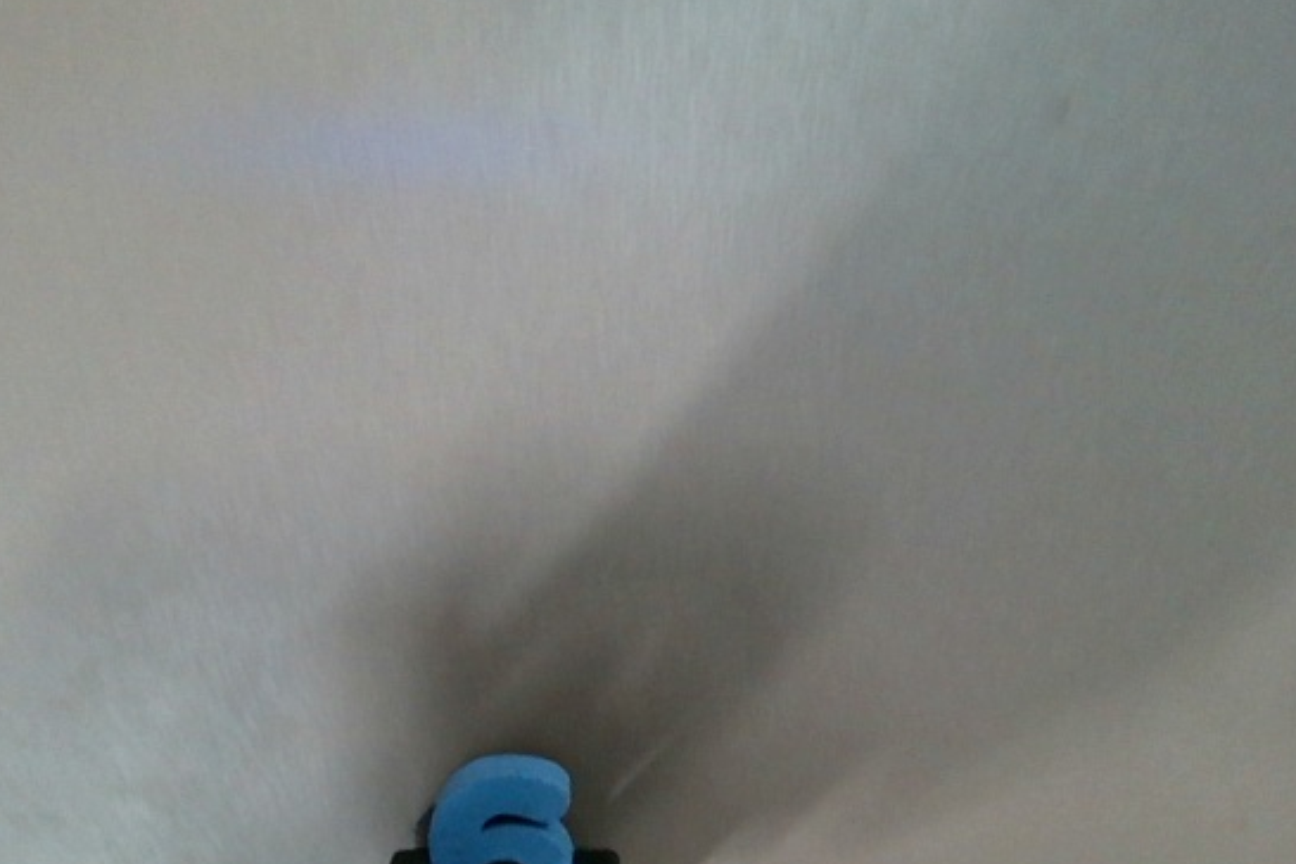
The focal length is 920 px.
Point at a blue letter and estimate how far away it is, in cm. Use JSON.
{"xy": [504, 853], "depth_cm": 14.9}
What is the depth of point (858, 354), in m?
0.14
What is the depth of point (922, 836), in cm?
16.1
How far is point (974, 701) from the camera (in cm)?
15.5
